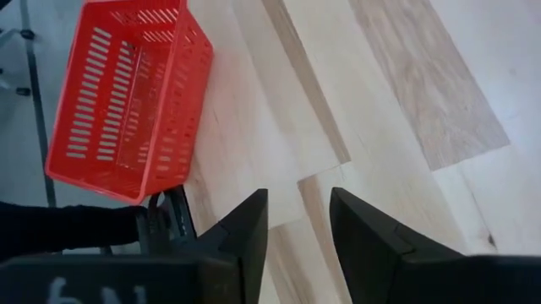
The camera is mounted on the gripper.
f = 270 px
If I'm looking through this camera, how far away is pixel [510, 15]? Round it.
~17 centimetres
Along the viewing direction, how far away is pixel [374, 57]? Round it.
~20 centimetres
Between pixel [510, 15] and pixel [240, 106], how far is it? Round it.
~20 centimetres
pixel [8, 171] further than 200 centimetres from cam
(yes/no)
no
